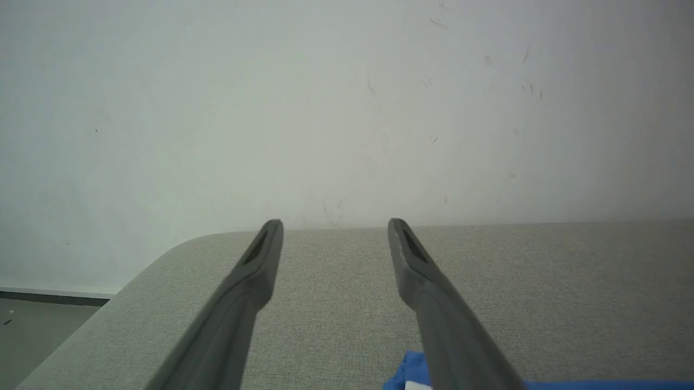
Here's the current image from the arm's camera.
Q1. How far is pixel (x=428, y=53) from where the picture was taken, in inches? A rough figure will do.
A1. 18 inches

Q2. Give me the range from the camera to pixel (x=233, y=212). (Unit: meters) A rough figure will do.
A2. 0.66 meters

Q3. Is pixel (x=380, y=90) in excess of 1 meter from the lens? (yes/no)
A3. No

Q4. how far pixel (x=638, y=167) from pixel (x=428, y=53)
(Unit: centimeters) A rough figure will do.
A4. 47 centimeters

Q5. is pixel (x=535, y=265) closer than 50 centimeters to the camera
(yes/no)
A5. Yes

